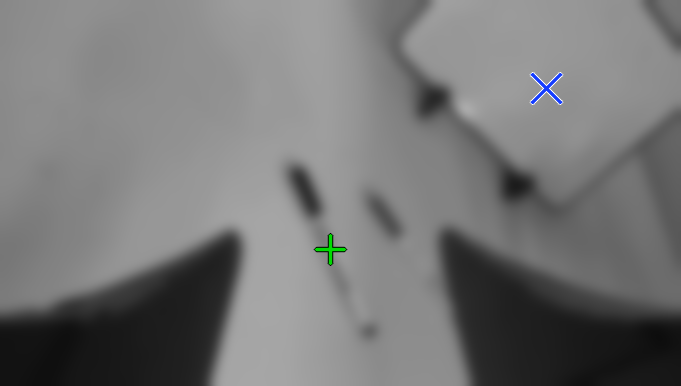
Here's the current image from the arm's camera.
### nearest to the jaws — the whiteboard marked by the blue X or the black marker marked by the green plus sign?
Pretty sure it's the black marker.

